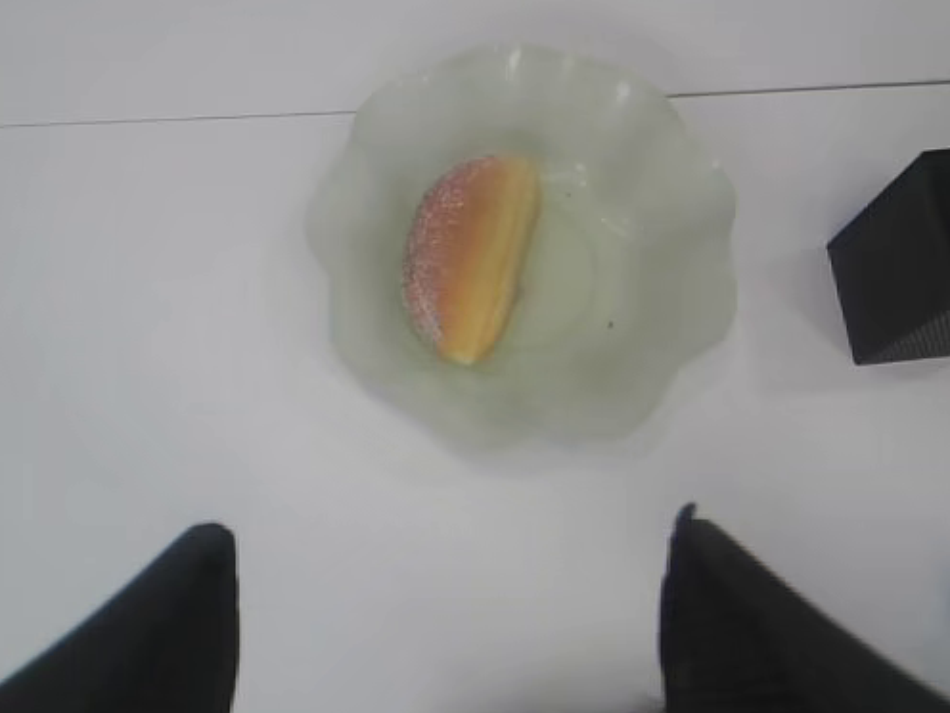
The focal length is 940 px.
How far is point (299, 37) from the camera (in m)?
0.574
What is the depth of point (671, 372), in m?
0.462
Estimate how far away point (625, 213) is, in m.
0.528
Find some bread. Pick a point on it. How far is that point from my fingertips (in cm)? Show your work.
Where the fingertips would meet: pixel (451, 589), depth ≈ 12.0 cm
Bread: pixel (474, 227), depth ≈ 47.1 cm
Ahead = object depth - fingertip depth = 47.1 - 12.0 = 35.1 cm
Right of the fingertips ≈ 1.8 cm
Down from the fingertips ≈ -8.9 cm
Total distance = √(ahead² + right² + down²) = √(35.1² + 1.8² + (-8.9)²) = 36.3 cm
